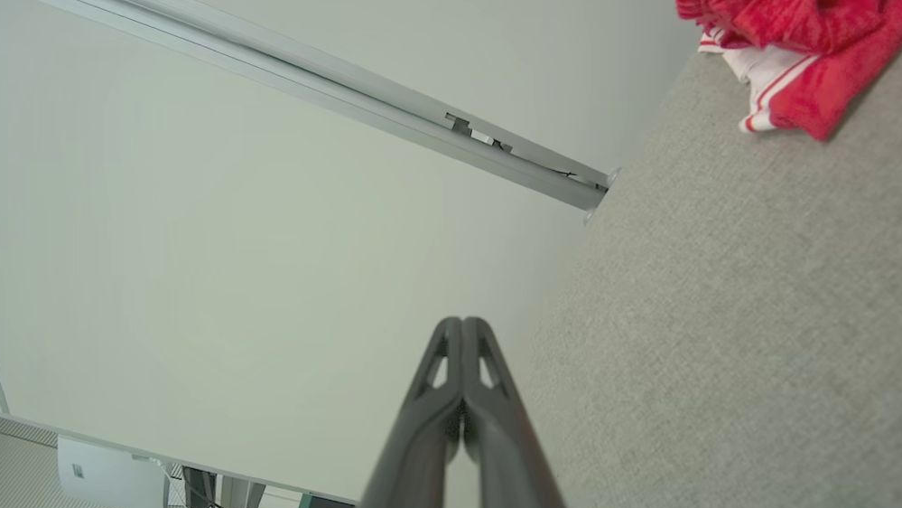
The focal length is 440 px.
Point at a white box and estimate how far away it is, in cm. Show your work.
Location: (114, 477)
Edges: (59, 465), (168, 493)
Size in pixels = sqrt((168 - 59)^2 + (493 - 465)^2) = 113 px
Real size: about 27.1 cm
Distance from the camera = focal length * real size / size in pixels = 440 * 27.1 / 113 = 105.5 cm
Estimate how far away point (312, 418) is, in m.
1.013
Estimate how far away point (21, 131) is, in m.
0.630
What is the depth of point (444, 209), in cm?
70.5
